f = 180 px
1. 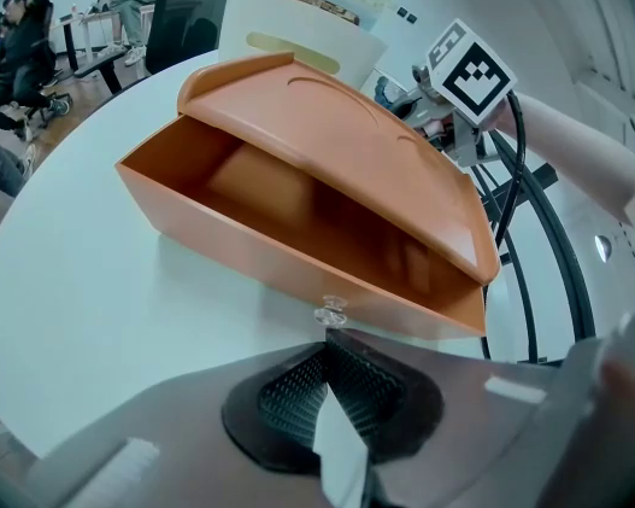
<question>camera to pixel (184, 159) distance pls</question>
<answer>11 cm</answer>
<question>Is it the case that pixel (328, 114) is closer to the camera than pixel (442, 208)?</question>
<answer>yes</answer>
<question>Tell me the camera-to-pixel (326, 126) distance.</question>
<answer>10 cm</answer>
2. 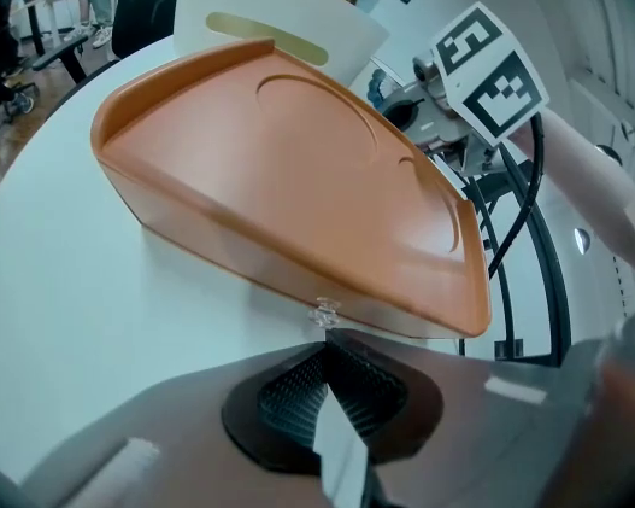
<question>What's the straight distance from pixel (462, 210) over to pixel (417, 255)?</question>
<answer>9 cm</answer>
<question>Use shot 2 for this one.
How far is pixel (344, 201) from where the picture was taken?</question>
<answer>10 cm</answer>
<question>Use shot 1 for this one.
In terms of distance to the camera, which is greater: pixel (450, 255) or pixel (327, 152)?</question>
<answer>pixel (450, 255)</answer>
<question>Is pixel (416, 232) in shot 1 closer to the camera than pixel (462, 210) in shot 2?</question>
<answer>yes</answer>
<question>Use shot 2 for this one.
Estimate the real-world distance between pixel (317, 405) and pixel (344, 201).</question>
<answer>12 cm</answer>
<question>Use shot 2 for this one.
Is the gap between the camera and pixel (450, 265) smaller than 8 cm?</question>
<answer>no</answer>
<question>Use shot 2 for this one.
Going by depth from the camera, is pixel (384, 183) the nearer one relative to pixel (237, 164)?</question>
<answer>no</answer>
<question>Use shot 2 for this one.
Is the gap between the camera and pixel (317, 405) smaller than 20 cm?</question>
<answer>yes</answer>
